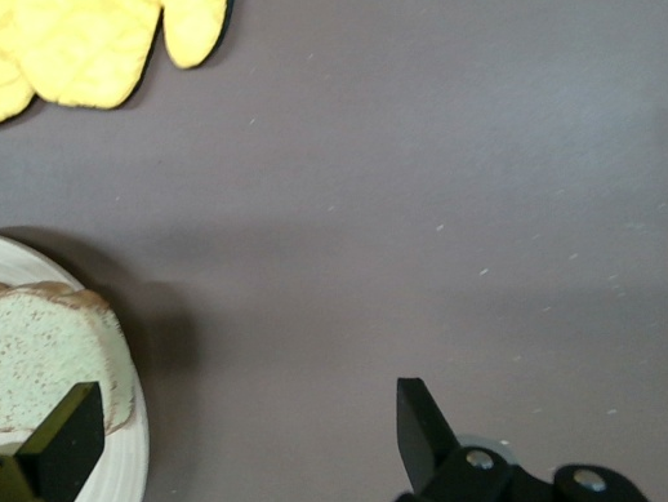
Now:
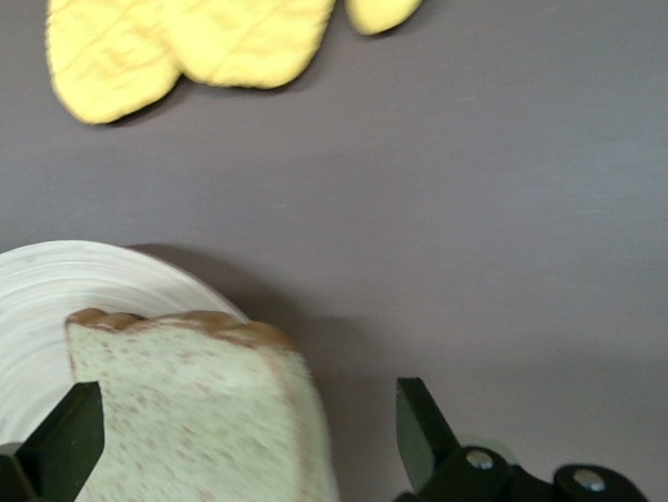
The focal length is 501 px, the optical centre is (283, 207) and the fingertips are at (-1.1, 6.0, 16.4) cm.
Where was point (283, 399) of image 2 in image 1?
[97, 342]
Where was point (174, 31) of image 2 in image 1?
[25, 62]
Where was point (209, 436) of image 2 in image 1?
[54, 369]
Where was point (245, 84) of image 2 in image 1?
[85, 105]
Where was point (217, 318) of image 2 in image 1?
[57, 287]
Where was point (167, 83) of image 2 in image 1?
[24, 100]
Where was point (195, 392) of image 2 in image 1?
[42, 339]
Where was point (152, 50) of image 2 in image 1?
[11, 72]
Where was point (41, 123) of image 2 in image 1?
out of view
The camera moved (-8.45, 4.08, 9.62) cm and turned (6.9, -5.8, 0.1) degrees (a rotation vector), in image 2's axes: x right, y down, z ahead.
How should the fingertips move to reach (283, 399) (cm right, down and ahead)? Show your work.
Match in image 1: (97, 342)
Lens distortion: small
Corrected for the turn = (97, 342) rotated by (-6.9, 5.8, -0.1) degrees = (147, 404)
Shift in x = 147 - 283 = -136 px
Pixels from centre = 147 - 283 = -136 px
Depth = (focal length · move right - pixels from centre · move ahead) / shift = (501 · (-8.45) - (-136) · 9.62) / (-136) = (-4233.45 - (-1308.32)) / (-136) = -2925.13 / (-136) = 21.5 cm
Right of the camera = (x - centre x) · depth / focal length = (283 - 283) · 21.5 / 501 = 0.0 cm
Down from the camera = (y - centre y) · depth / focal length = (399 - 207) · 21.5 / 501 = 8.2 cm
From the fingertips = (right, down, depth) - fingertips = (0.0, 8.2, 21.5) - (-1.1, 6.0, 16.4) = (1.1, 2.2, 5.1) cm
Would closing now pinch that exact spot? no
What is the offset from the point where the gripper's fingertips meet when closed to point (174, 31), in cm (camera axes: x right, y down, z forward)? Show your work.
Match in image 1: (25, 62)
Lens distortion: small
Corrected for the turn = (25, 62) rotated by (-6.9, 5.8, -0.1) degrees = (92, 131)
Shift in y = 131 - 31 = 100 px
Pixels from centre = 131 - 207 = -76 px
Depth = (focal length · move down - pixels from centre · move ahead) / shift = (501 · 4.08 - (-76) · 9.62) / 100 = (2044.08 - (-731.12)) / 100 = 2775.2 / 100 = 27.8 cm
Right of the camera = (x - centre x) · depth / focal length = (174 - 283) · 27.8 / 501 = -6.0 cm
Down from the camera = (y - centre y) · depth / focal length = (31 - 207) · 27.8 / 501 = -9.8 cm
From the fingertips = (right, down, depth) - fingertips = (-6.0, -9.8, 27.8) - (-1.1, 6.0, 16.4) = (-4.9, -15.8, 11.4) cm
Would closing now pinch that exact spot? no
